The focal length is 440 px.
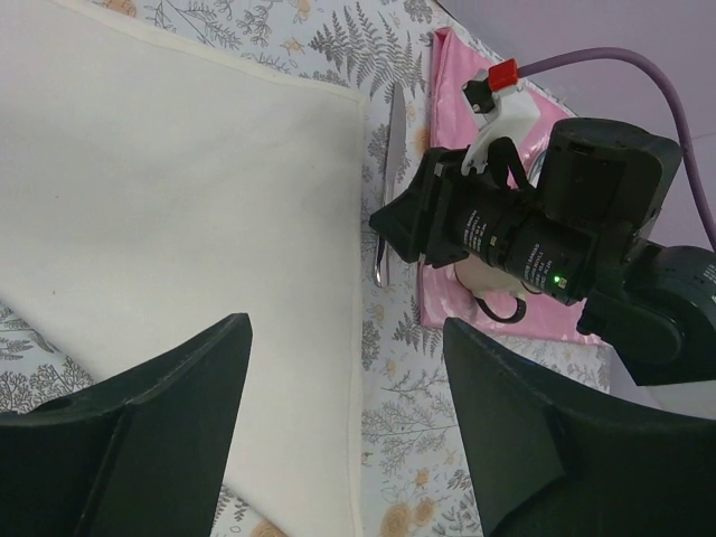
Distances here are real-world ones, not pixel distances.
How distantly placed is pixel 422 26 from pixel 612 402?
532mm

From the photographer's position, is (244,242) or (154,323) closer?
(154,323)

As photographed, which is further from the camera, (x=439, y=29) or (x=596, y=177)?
(x=439, y=29)

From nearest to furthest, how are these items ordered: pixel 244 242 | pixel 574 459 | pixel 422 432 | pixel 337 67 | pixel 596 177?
pixel 574 459 < pixel 596 177 < pixel 244 242 < pixel 337 67 < pixel 422 432

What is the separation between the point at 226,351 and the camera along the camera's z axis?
0.124 metres

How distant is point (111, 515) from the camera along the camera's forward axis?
68 millimetres

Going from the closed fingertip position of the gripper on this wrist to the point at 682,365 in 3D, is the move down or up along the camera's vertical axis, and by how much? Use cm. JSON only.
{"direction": "down", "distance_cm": 3.6}

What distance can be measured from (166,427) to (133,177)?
279mm

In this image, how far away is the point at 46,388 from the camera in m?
0.279

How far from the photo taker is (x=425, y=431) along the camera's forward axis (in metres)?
0.483

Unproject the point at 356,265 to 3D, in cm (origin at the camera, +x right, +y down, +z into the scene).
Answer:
(0.7, -0.7, 43.3)

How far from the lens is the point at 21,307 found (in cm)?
27.1

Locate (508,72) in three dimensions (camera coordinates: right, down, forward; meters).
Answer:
(0.114, -0.143, 0.311)

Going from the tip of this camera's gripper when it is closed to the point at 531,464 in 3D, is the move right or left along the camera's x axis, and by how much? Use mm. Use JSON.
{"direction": "right", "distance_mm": 34}

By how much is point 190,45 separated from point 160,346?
236 mm

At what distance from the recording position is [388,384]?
454 millimetres

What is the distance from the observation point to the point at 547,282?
0.301 metres

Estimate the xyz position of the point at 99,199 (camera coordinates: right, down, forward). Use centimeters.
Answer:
(-17.3, -5.0, 30.0)

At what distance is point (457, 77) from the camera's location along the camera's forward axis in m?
0.516

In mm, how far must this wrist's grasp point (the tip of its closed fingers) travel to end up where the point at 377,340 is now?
305

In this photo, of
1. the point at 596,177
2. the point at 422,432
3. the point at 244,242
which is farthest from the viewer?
the point at 422,432

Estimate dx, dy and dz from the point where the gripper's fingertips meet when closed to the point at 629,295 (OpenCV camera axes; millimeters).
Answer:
(168, -4, 109)

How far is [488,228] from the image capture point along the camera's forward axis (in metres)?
0.328

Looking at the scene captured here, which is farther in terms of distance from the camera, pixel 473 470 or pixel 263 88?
pixel 263 88

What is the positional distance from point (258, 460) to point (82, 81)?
315 mm

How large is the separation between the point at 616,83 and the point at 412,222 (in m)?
0.489

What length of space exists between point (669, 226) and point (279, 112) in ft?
2.428
